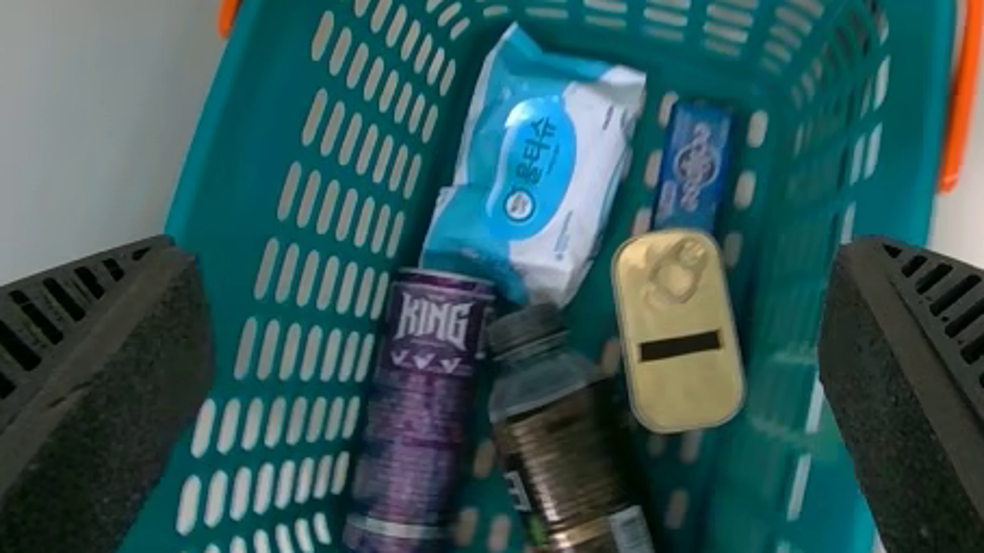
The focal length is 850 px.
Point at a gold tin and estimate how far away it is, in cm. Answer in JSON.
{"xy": [679, 341], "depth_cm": 43.0}
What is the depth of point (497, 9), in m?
0.484
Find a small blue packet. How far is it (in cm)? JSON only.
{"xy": [696, 168], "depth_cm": 47.1}
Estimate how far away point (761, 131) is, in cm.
49.3
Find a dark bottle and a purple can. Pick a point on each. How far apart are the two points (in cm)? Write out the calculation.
Dark bottle: pixel (588, 504), depth ≈ 39.6 cm
Purple can: pixel (415, 428), depth ≈ 42.1 cm
Gap across the image ≈ 9.1 cm
Depth gap = 42.1 − 39.6 = 2.5 cm
Total distance = √(gap across the image² + depth gap²) = √(9.1² + 2.5²) = 9.4 cm
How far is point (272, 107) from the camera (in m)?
0.329
